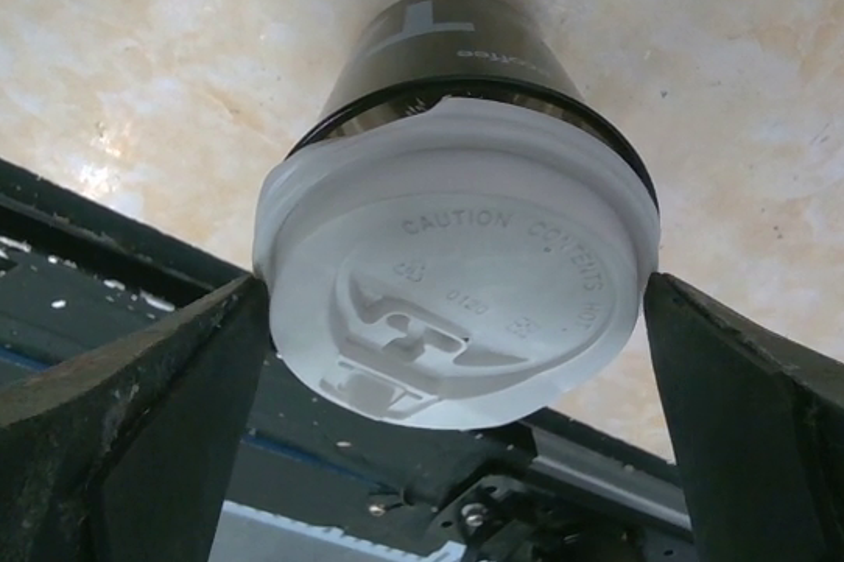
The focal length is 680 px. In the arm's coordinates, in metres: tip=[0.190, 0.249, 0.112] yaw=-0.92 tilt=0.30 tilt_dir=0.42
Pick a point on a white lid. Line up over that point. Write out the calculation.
White lid: pixel (461, 229)
Going straight down, the gripper lands at: (455, 288)
Gap right in the picture ≈ 0.001 m
Gap up in the picture ≈ 0.027 m
Picture right, in the arm's axes = (cos(yaw), sin(yaw)) = (cos(-0.92), sin(-0.92)) = (0.606, -0.796)
Picture up, in the arm's axes = (-sin(yaw), cos(yaw)) = (0.796, 0.606)
Move = gap right * picture right + gap up * picture up = 0.001 * (0.606, -0.796) + 0.027 * (0.796, 0.606) = (0.022, 0.016) m
New position = tip + move = (0.190, 0.249) + (0.022, 0.016) = (0.212, 0.265) m
Length of the move = sqrt(0.022^2 + 0.016^2) = 0.027 m
Already lined up (within 0.02 m)? 0.027 >= 0.02, so no
